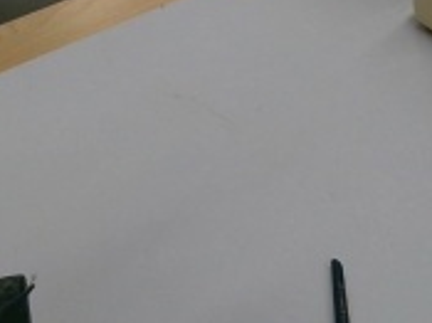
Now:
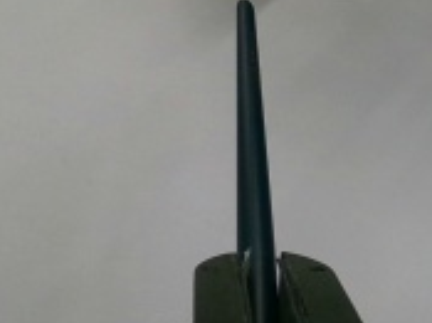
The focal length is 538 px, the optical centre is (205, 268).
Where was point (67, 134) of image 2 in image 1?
[335, 172]
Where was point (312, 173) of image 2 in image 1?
out of view
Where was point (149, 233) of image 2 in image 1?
[406, 267]
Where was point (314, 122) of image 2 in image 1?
out of view
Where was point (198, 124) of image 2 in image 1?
out of view
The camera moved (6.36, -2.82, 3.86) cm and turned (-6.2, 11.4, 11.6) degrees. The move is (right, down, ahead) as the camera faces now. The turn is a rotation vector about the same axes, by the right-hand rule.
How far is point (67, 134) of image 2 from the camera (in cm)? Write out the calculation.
Match in image 1: (335, 172)
Lens distortion: small
Corrected for the turn = (335, 172) rotated by (6.2, -11.4, -11.6) degrees = (200, 100)
Parallax in x = 200 - 67 = 133 px
Pixels from centre = 200 - 205 = -5 px
Depth = (focal length * move right - pixels from centre * move ahead) / parallax = (538 * 6.36 - (-5) * 3.86) / 133 = (3421.68 - (-19.3)) / 133 = 3440.98 / 133 = 25.9 cm
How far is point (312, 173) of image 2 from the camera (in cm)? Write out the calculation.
Match in image 1: out of view, so can't triangulate
Depth ≈ 24.6 cm
